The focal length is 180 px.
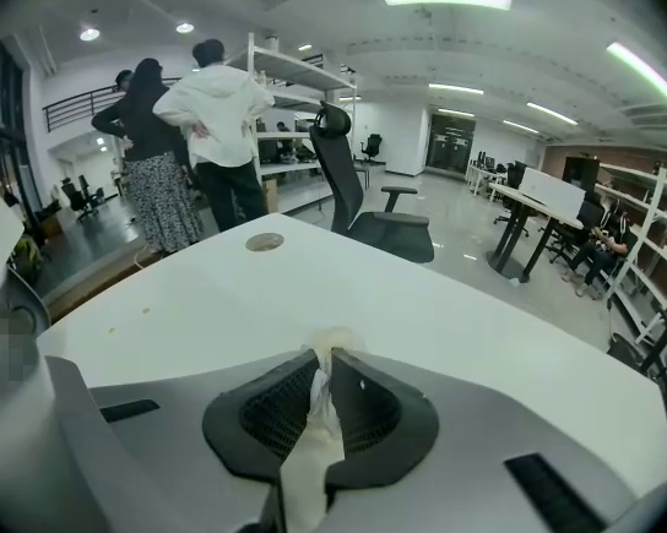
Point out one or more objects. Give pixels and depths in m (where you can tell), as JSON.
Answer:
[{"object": "tissue", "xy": [314, 439]}, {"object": "white table", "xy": [476, 316], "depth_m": 0.163}]

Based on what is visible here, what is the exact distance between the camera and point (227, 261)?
227 mm

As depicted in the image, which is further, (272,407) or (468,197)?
(468,197)

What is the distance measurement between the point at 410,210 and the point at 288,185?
82.41 inches

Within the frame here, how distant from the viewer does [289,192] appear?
2641 mm

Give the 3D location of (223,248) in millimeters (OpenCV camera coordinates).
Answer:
(-166, -27, 254)

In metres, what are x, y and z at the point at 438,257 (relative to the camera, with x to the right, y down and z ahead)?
(1.045, -0.082, 1.720)

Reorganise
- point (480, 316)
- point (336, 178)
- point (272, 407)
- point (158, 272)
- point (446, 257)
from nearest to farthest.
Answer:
point (272, 407) < point (480, 316) < point (158, 272) < point (336, 178) < point (446, 257)

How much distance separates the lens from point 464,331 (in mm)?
150

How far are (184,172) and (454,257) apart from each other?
2.448 meters

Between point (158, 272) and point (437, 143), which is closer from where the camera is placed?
point (158, 272)

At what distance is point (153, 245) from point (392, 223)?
1602 millimetres

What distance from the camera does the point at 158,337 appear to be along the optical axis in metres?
0.127

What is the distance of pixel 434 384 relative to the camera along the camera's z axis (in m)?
0.113

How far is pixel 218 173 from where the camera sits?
1.094 meters

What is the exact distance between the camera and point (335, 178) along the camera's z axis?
813mm

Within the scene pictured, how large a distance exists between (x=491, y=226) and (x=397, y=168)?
4.140m

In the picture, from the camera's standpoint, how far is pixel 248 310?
0.165 m
